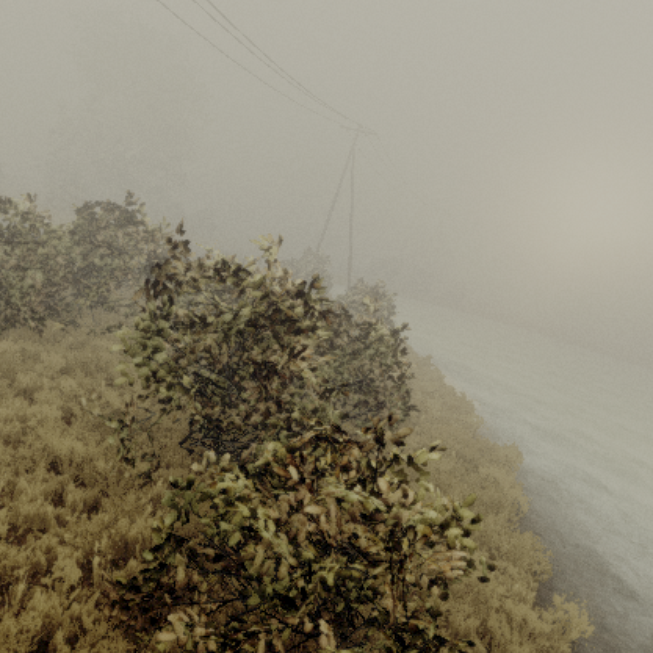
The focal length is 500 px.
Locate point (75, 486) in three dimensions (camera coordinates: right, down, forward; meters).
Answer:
(-3.53, 2.23, 6.77)

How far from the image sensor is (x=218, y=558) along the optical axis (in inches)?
171

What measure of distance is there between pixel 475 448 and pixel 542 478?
2.31 meters

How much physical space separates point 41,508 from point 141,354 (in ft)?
7.05

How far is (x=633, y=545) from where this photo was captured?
1111cm

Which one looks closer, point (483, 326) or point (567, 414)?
point (567, 414)

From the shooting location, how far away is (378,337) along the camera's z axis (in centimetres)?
1083

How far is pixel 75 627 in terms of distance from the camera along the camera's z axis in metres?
4.47

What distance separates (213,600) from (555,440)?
49.4ft

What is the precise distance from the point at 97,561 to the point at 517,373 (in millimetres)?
27560

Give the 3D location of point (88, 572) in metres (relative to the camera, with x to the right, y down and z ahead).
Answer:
(-2.67, 2.74, 5.43)

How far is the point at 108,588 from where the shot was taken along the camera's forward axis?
411cm

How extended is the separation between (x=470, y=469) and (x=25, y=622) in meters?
9.38

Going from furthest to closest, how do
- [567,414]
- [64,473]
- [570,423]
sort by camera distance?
[567,414], [570,423], [64,473]

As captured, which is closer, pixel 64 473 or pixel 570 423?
pixel 64 473

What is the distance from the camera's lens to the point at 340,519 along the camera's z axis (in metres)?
3.50

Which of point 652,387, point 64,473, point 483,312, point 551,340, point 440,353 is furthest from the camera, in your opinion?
point 483,312

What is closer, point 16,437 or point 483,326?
point 16,437
